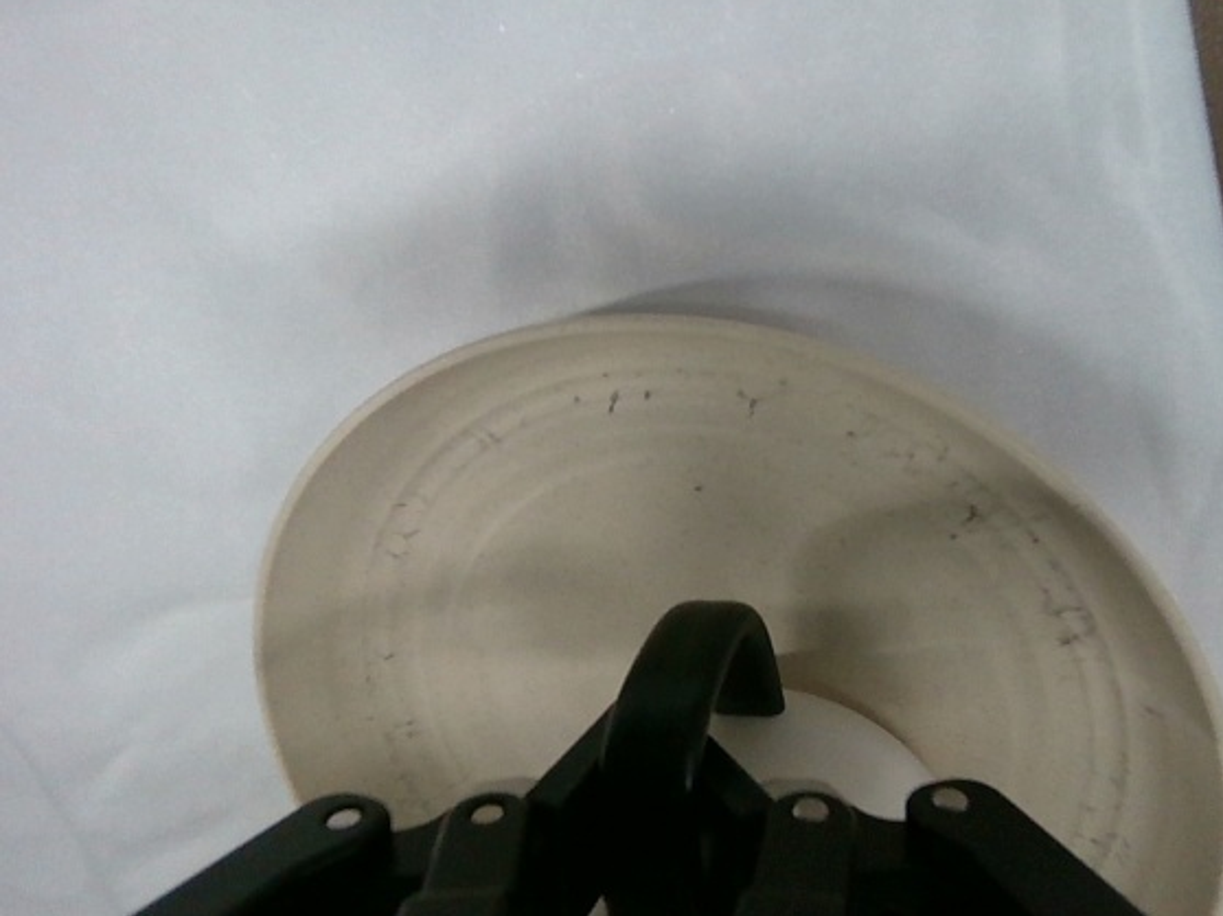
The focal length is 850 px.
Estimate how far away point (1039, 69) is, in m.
0.15
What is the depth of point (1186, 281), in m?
0.16
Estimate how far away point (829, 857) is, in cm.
10.2
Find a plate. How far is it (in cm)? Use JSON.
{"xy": [660, 478], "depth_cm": 20.0}
